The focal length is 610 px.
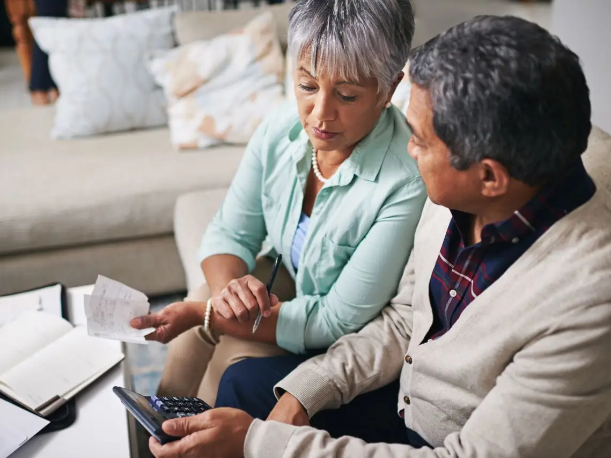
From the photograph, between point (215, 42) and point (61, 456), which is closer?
point (61, 456)

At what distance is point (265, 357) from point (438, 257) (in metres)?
0.47

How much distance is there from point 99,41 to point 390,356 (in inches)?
71.3

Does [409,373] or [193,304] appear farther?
[193,304]

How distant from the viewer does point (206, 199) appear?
203cm

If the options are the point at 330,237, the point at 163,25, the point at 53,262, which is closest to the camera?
the point at 330,237

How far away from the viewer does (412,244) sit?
1.22 meters

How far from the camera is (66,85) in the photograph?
7.73ft

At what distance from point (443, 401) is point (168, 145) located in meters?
1.67

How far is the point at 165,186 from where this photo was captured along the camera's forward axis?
2095 mm

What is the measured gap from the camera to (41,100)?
3231 millimetres

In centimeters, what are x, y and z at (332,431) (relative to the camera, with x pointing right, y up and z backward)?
(5, -39, -118)

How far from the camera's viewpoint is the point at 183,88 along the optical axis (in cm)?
237

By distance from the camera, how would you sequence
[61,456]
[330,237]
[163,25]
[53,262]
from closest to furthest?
[61,456] → [330,237] → [53,262] → [163,25]

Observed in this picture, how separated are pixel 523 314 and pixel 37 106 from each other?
249 centimetres

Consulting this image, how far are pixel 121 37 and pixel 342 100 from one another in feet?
5.11

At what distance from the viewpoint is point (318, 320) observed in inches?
50.7

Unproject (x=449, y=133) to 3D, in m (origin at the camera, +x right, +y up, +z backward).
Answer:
(0.20, 0.13, -0.84)

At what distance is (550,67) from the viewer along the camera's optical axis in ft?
2.48

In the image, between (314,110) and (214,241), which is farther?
(214,241)

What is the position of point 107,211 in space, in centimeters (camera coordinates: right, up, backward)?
(-67, 6, -204)

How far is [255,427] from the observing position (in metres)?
1.00

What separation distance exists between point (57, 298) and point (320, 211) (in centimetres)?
67
